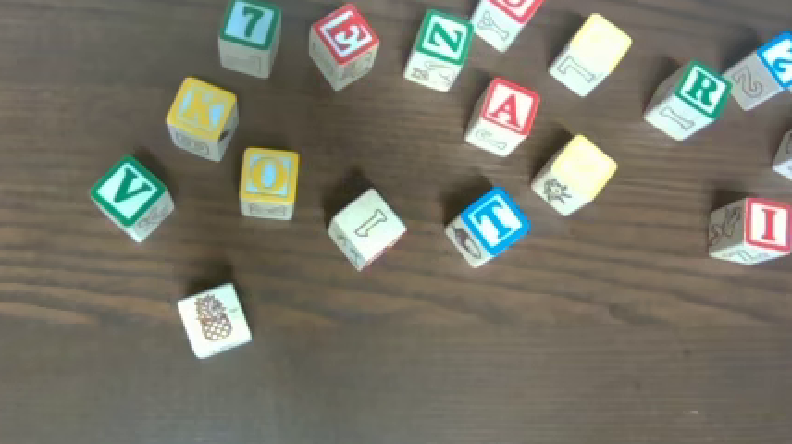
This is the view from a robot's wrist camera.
Does the red-faced cube at <343, 39> come in narrower than 80 millimeters? (Y/N)
Y

Vertically in the image, from the red-faced cube at <343, 39> to the yellow-faced cube at <269, 163>: up or down?
down

Quick check: is the yellow-faced cube at <269, 163> more than 50 millimeters wide? (Y/N)
N

